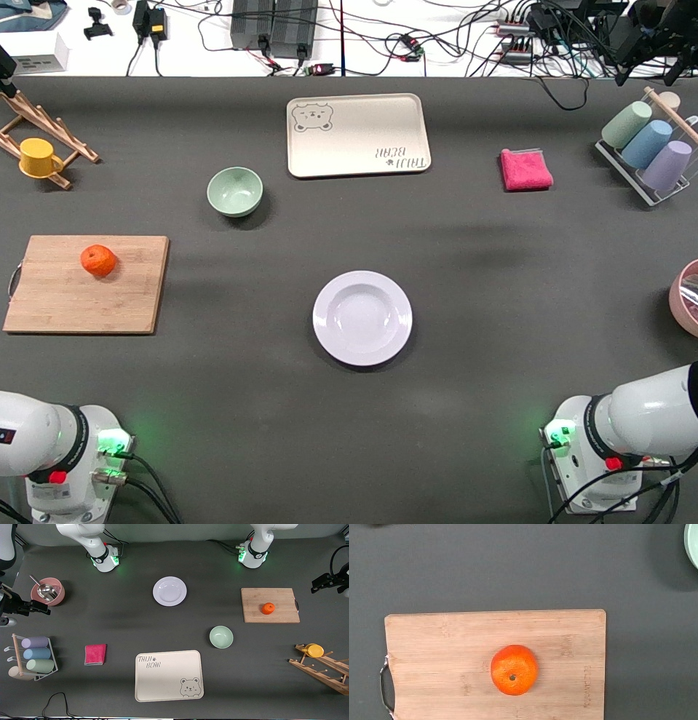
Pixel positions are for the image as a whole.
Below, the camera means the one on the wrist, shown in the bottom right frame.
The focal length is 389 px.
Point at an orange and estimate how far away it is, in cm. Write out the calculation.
Pixel: (514, 669)
Edge pixels: (514, 644), (514, 695)
Apparent span = 695 − 644 = 51 px
Physical span ≈ 7.3 cm
Depth = focal length × physical span / apparent span = 389 × 7.3 / 51 = 55.7 cm
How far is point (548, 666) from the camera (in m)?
0.588
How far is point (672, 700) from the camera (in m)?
0.603
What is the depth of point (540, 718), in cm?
60.6
